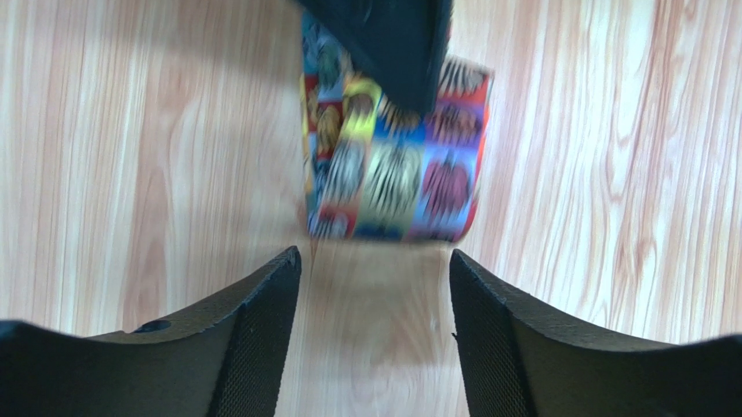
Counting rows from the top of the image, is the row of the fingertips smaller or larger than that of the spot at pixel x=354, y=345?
The row number is smaller for the fingertips.
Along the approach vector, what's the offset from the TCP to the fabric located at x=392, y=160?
Measured along the approach axis, the fingertips are short of the fabric located at x=392, y=160 by 0.7 cm.
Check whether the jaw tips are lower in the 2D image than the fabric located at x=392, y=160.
Yes.
